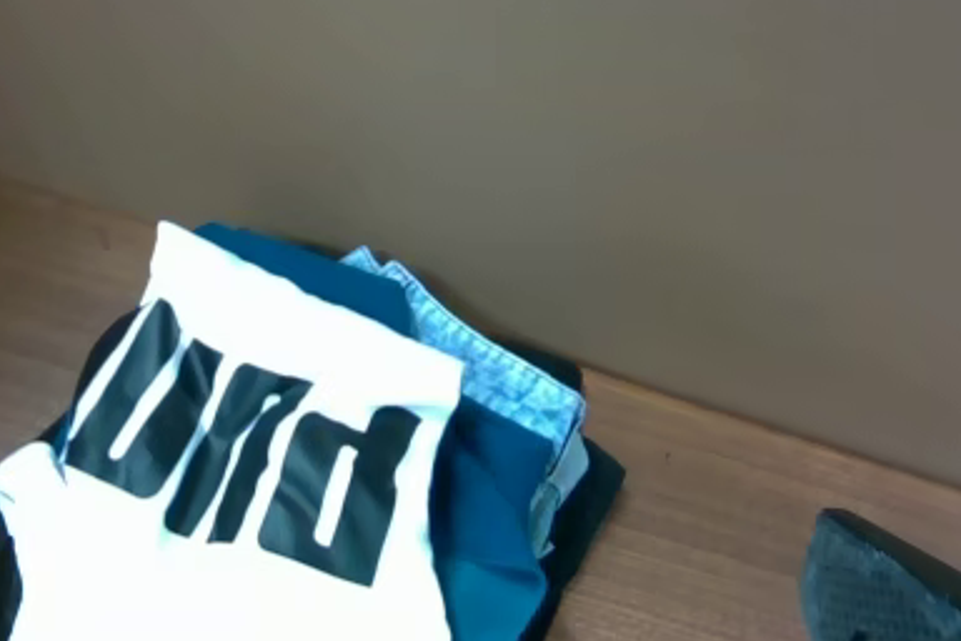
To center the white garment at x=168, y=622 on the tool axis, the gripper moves 9.5 cm left and 19.1 cm down.
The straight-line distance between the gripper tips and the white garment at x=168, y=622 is 26.1 cm.
